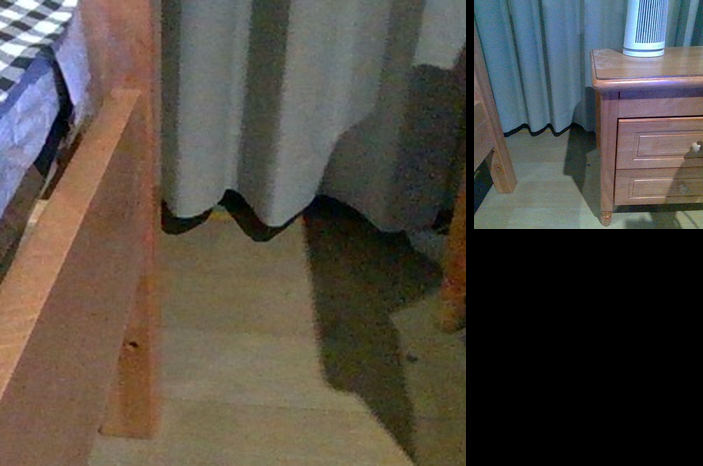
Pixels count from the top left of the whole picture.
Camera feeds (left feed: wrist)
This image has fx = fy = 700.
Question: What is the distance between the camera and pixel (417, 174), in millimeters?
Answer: 1033

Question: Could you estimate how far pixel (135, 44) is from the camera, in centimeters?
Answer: 48.7

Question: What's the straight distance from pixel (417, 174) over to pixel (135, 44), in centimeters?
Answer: 64.3

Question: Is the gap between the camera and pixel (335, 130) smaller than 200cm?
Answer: Yes.

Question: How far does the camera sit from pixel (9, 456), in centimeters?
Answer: 25.1

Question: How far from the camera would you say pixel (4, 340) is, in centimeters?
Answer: 26.4

